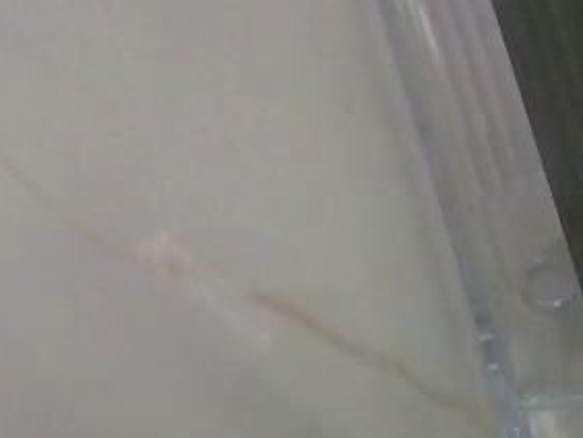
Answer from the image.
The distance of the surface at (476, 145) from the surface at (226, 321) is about 2.0 inches.
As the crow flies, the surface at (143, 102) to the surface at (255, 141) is 0.9 inches.
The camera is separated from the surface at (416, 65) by 5.1 inches.
